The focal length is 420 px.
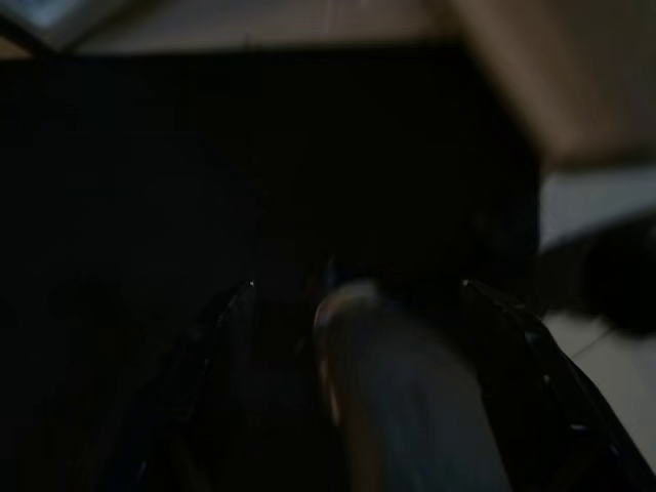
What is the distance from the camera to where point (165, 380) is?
0.236ft

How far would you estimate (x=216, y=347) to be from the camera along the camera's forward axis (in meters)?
0.081

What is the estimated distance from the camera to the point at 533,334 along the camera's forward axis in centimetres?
8.1

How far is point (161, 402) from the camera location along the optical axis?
68 mm

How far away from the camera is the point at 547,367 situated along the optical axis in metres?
0.075

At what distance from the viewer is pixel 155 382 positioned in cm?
7.2
